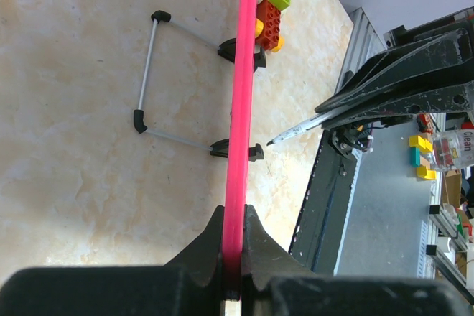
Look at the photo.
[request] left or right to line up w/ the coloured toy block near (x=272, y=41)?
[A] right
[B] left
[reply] [A] right
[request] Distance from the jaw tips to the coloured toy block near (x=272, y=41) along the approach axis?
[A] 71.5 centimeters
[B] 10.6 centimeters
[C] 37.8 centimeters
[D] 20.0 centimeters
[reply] [C] 37.8 centimeters
